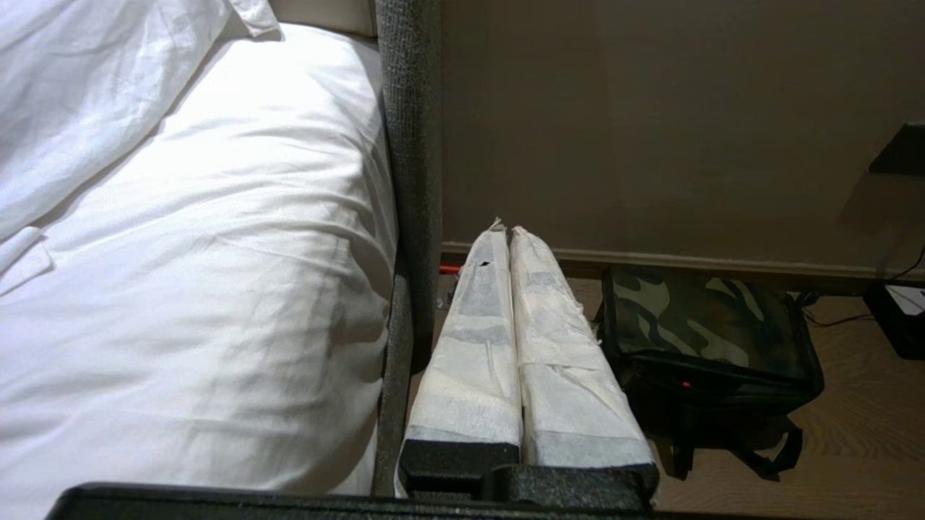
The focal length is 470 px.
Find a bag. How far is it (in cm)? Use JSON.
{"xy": [702, 334], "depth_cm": 74.2}
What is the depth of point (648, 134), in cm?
78.8
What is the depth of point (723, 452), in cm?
80.7
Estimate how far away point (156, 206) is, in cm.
31.6
